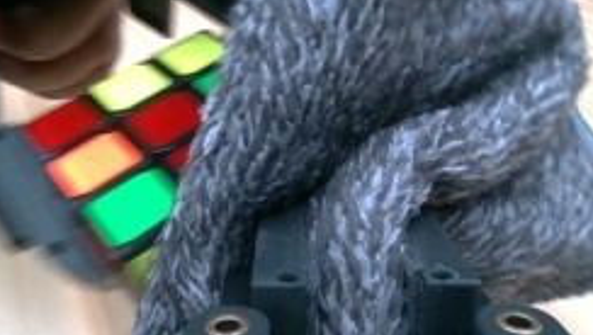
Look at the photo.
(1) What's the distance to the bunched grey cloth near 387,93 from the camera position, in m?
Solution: about 0.082 m
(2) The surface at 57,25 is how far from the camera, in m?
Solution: about 0.171 m
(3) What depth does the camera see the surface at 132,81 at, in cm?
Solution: about 12.8 cm
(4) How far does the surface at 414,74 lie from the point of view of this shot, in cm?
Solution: about 8.3 cm
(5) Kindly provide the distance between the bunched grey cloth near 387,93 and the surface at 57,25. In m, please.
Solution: about 0.131 m
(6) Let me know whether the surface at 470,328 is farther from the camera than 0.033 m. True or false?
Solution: true
